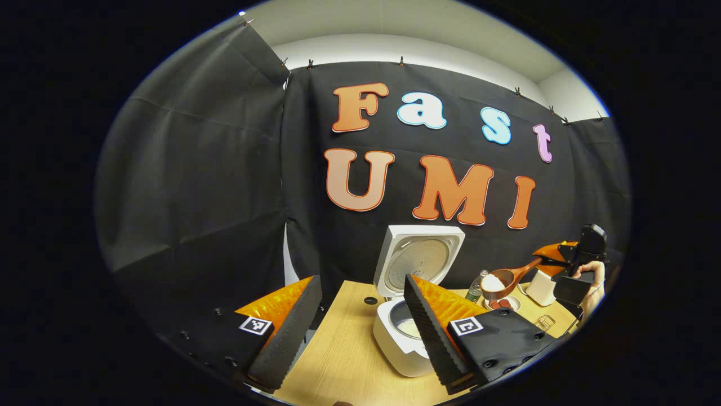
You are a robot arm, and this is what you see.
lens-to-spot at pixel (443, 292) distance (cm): 10
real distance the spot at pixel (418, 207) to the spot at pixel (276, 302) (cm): 72
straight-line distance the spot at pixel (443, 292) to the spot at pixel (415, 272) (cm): 38
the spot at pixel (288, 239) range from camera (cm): 91
